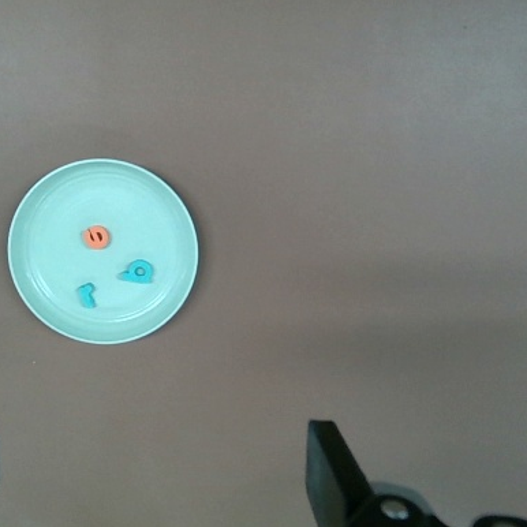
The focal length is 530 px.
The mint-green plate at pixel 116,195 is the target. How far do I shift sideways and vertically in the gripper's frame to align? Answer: 6.5 centimeters left, 6.0 centimeters up.
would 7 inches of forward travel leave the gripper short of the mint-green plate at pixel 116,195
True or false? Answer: True.
